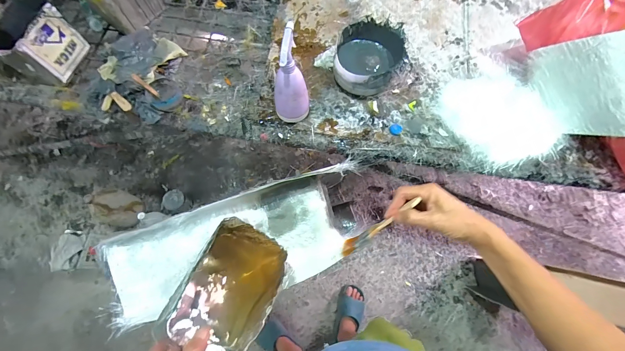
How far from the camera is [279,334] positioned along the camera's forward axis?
1220mm

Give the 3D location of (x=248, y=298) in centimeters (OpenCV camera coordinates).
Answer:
(-9.8, 18.9, 42.6)

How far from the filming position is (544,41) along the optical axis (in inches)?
25.98

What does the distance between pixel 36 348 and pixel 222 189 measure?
98.7cm

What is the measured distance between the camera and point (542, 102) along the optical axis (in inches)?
27.94

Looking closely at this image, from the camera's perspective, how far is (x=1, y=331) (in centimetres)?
117.3

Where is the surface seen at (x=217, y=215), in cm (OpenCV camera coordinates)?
(-17.2, 7.3, 50.0)

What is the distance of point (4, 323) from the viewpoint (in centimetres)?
121.4

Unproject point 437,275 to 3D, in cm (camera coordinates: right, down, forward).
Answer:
(58.3, 46.6, 129.7)

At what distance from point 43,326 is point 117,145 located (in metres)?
0.858

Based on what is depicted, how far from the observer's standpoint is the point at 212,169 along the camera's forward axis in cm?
143.8

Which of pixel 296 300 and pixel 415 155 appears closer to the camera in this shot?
pixel 415 155

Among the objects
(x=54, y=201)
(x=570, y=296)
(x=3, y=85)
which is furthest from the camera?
(x=54, y=201)

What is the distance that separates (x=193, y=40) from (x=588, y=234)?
1887 millimetres

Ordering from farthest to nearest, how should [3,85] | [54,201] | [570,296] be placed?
[54,201] → [3,85] → [570,296]

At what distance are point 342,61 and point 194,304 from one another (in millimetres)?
640

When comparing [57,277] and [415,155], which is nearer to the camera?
[415,155]

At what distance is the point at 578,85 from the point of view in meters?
0.627

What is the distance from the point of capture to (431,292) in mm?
1269

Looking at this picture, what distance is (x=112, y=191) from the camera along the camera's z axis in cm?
120.8

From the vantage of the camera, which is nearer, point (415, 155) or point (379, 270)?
point (415, 155)

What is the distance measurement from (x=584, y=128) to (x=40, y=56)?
51.85 inches

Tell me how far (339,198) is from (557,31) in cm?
97.5
